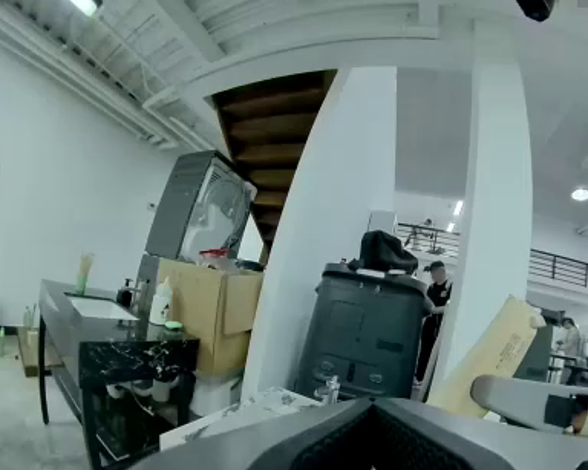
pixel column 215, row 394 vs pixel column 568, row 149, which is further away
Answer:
pixel column 568, row 149
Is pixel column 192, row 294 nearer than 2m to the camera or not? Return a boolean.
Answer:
True
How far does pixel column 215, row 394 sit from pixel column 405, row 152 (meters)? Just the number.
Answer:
6.14
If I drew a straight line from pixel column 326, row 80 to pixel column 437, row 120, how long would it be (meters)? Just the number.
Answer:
4.14
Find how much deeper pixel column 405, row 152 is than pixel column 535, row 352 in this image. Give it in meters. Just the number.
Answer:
4.84
